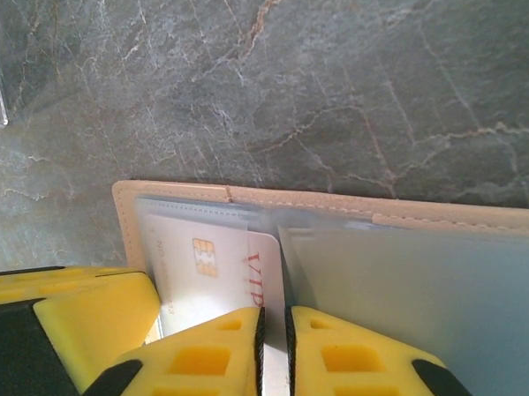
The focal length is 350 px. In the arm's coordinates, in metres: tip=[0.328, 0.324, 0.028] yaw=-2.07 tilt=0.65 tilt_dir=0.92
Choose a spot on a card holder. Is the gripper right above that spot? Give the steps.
Card holder: at (343, 208)
Going straight down, the gripper lands at: (281, 317)
Offset right in the image ≈ 0.013 m
Offset up in the image ≈ 0.034 m
Image right, in the arm's axes = (cos(yaw), sin(yaw)) = (cos(-2.07), sin(-2.07)) = (-0.479, -0.878)
Image up, in the arm's axes = (-sin(yaw), cos(yaw)) = (0.878, -0.479)
Move = offset right × image right + offset up × image up = 0.013 × (-0.479, -0.878) + 0.034 × (0.878, -0.479) = (0.024, -0.028) m
Target = tip + move = (0.328, 0.324) + (0.024, -0.028) = (0.352, 0.296) m
Distance to move = √(0.024² + (-0.028)²) = 0.037 m
Lined up (within 0.02 m)? 0.037 ≥ 0.02, so no
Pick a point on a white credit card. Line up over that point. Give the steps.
White credit card: at (210, 274)
Going straight down, the gripper lands at: (281, 317)
Offset right in the image ≈ -0.028 m
Offset up in the image ≈ 0.003 m
Image right, in the arm's axes = (cos(yaw), sin(yaw)) = (cos(-2.07), sin(-2.07)) = (-0.479, -0.878)
Image up, in the arm's axes = (-sin(yaw), cos(yaw)) = (0.878, -0.479)
Move = offset right × image right + offset up × image up = -0.028 × (-0.479, -0.878) + 0.003 × (0.878, -0.479) = (0.016, 0.023) m
Target = tip + move = (0.328, 0.324) + (0.016, 0.023) = (0.344, 0.347) m
Distance to move = √(0.016² + 0.023²) = 0.028 m
Lined up before the move (within 0.02 m)? 0.028 ≥ 0.02, so no
